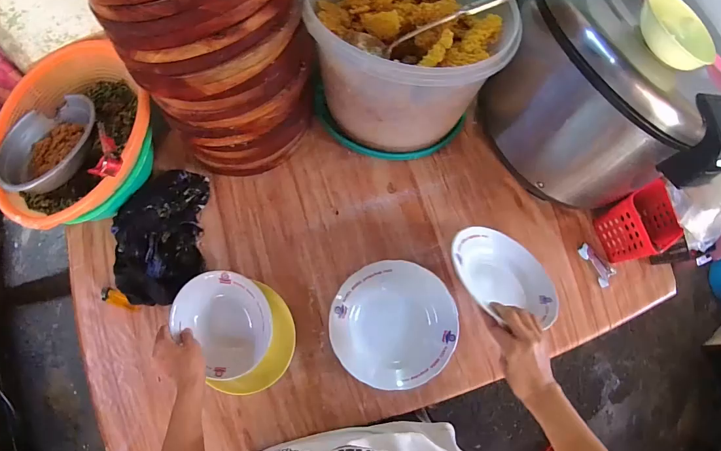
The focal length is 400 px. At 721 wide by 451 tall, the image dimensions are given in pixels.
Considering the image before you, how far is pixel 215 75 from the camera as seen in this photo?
414 millimetres

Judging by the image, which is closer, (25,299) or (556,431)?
(556,431)

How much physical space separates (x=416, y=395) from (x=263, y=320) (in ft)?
0.90

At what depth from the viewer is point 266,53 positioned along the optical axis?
0.44 meters

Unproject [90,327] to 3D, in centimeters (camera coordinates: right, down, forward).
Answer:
(-49.3, 17.5, 59.6)

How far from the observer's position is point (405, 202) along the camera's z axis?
695 mm

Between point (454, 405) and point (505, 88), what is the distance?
3.637 ft

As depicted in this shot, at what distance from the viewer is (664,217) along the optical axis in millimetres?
620

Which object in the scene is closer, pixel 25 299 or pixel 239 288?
pixel 239 288

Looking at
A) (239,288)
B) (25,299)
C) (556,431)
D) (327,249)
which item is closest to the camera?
(556,431)

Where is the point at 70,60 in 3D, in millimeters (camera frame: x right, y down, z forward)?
(-581, -350, 609)

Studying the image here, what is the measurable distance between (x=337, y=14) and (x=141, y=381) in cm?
67.4

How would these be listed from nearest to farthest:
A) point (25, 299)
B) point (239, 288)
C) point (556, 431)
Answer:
point (556, 431) → point (239, 288) → point (25, 299)

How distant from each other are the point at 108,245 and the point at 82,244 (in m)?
0.07

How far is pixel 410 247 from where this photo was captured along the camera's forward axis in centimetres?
67.4

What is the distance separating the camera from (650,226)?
25.76 inches

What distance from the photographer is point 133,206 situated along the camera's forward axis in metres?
0.60

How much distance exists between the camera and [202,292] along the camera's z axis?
0.57 meters

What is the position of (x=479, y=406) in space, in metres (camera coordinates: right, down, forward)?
(0.439, 0.651, 1.320)

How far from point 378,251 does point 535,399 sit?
1.127 ft

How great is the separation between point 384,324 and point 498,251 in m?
0.22

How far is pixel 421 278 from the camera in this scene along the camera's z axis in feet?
2.08
